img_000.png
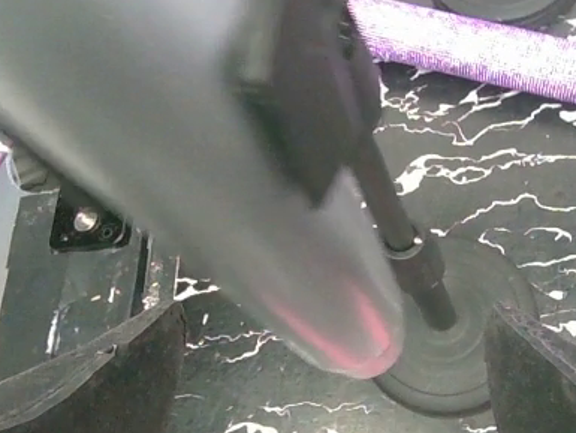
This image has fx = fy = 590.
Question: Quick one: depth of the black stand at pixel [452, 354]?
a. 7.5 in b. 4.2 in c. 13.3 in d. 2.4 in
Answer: c

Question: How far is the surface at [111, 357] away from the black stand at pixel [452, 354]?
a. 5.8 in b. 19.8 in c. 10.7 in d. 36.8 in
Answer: c

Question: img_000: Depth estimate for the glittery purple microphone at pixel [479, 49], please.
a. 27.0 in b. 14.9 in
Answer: b

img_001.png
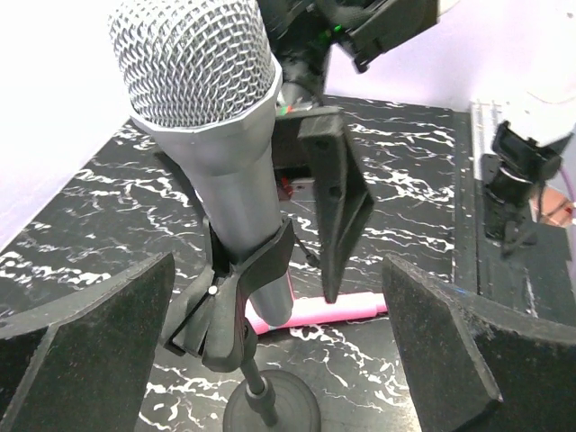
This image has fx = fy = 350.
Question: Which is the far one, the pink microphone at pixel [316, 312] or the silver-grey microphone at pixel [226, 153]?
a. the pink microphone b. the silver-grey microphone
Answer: a

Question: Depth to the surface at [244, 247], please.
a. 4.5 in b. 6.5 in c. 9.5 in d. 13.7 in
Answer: b

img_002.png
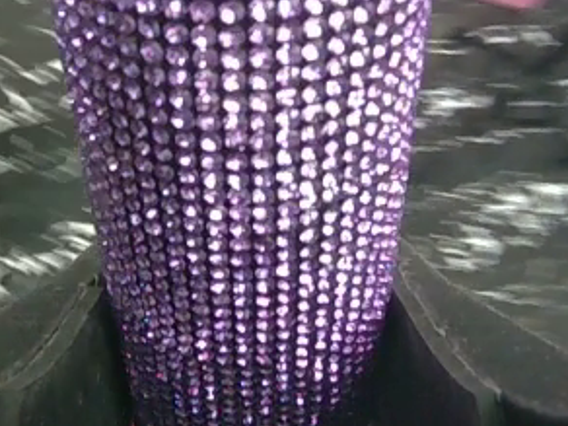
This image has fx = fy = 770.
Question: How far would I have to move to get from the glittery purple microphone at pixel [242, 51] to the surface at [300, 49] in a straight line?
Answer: 0.2 in.

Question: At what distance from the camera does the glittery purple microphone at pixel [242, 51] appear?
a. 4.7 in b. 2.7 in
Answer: b

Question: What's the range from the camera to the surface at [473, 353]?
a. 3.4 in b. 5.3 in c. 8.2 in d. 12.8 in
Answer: a

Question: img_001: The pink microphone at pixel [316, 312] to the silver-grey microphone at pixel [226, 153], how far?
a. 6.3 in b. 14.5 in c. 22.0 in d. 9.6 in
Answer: b

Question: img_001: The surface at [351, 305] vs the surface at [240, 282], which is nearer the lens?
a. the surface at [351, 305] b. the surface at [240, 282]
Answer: b

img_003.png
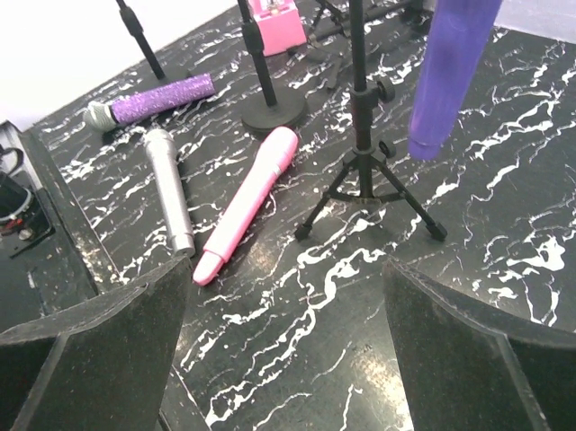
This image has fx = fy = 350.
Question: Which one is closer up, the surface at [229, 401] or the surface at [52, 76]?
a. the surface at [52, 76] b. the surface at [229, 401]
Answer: b

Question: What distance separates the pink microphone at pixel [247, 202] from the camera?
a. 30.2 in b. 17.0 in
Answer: b

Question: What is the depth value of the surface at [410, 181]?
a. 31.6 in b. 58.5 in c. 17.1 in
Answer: c

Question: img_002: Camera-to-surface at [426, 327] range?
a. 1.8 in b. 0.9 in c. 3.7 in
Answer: c

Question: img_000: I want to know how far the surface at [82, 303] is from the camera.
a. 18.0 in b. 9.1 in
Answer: a

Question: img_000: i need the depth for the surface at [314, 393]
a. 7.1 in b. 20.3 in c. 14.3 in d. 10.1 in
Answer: c

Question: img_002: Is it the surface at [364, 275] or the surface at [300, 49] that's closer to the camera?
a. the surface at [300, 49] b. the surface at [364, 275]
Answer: a

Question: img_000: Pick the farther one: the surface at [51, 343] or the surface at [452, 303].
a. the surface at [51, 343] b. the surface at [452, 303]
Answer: a

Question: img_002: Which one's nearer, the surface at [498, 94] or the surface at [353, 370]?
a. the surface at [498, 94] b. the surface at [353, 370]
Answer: b

